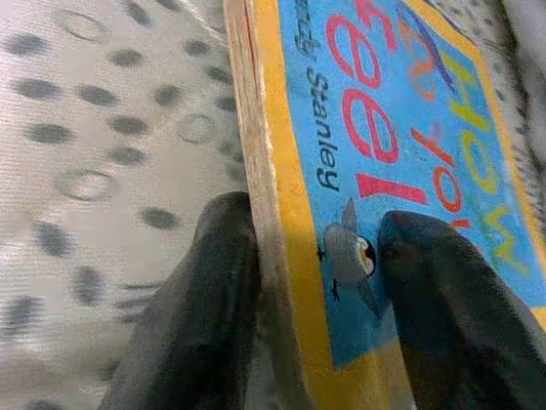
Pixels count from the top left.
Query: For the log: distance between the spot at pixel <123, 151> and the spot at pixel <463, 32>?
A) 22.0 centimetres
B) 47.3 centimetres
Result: A
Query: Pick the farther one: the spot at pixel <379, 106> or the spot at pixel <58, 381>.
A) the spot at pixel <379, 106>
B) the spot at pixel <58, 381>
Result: A
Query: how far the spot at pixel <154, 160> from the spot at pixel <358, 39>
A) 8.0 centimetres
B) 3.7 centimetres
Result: A
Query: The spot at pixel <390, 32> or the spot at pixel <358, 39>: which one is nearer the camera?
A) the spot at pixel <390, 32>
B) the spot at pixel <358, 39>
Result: B
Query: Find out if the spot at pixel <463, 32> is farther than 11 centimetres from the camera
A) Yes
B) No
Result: A
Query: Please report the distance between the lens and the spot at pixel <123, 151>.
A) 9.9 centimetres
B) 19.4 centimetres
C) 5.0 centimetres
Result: A
